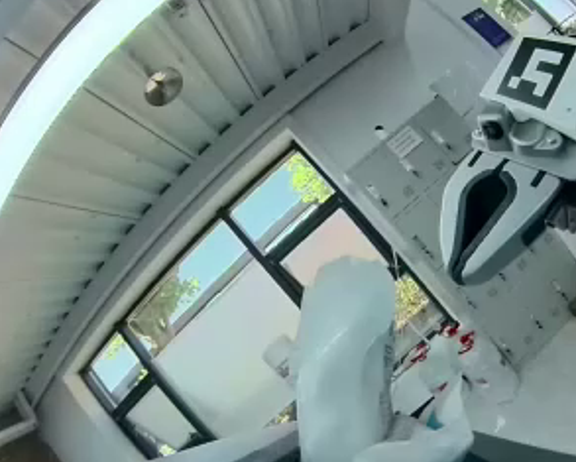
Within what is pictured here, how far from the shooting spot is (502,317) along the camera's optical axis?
175.3cm

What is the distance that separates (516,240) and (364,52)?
322.2cm

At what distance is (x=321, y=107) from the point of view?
279.1 centimetres

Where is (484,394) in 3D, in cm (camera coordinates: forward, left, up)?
(163.4, -140.3, -118.3)

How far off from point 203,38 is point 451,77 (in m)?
1.95

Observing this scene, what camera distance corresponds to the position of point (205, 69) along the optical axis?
6.959 feet

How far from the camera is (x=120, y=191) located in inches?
97.13

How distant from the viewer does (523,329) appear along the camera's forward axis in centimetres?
169.4

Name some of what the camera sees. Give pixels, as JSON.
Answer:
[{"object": "wad", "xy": [360, 429]}]

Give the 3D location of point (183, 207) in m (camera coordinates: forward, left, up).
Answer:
(2.892, 0.999, 0.236)

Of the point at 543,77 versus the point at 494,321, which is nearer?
the point at 543,77

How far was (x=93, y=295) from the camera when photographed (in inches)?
116.01

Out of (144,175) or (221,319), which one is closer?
(144,175)

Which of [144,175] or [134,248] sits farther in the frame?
[134,248]

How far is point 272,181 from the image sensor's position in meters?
3.18

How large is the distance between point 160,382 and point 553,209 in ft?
12.51

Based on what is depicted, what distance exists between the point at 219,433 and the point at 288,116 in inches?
136.12

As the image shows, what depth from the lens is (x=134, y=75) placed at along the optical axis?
1755 mm
